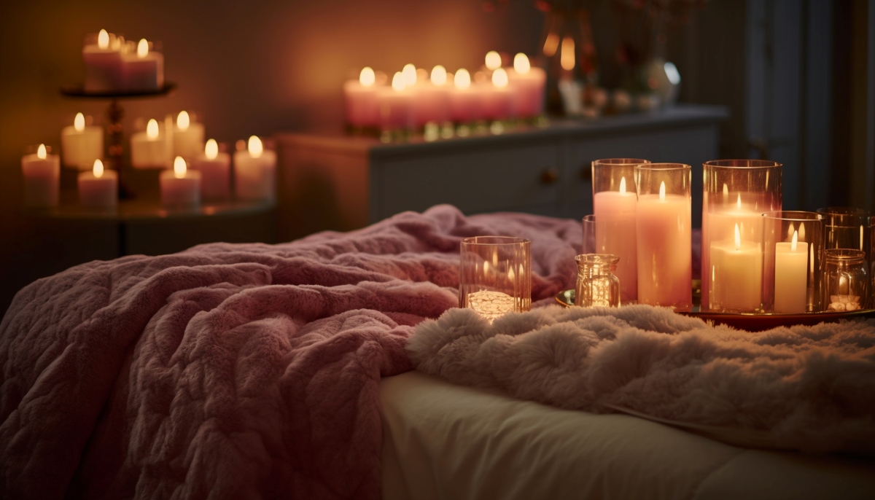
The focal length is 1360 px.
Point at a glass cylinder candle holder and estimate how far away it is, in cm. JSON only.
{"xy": [735, 223], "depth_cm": 171.4}
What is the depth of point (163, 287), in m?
1.751
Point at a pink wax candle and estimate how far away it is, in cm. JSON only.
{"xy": [41, 178], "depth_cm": 256.9}
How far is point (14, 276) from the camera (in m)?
2.769
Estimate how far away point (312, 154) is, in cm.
301.1
